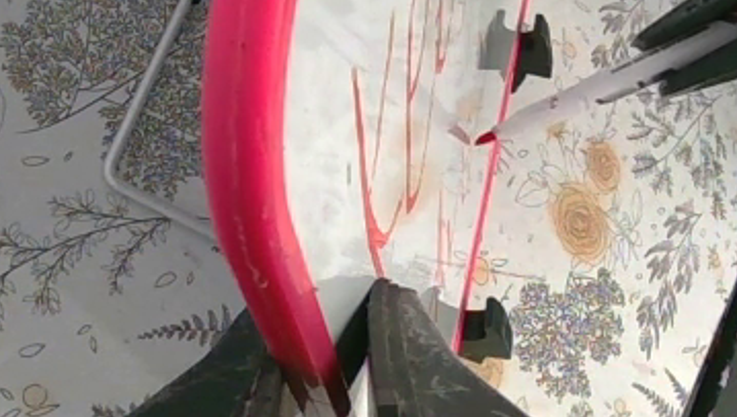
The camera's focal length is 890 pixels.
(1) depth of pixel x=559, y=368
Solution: About 41.0 cm
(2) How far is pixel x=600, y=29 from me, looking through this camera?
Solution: About 50.0 cm
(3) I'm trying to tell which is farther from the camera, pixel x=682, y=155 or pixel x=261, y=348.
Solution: Pixel x=682, y=155
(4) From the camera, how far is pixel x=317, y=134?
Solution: About 11.5 cm
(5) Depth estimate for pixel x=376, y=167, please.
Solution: About 14.2 cm
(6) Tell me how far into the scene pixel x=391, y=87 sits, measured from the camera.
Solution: About 14.5 cm
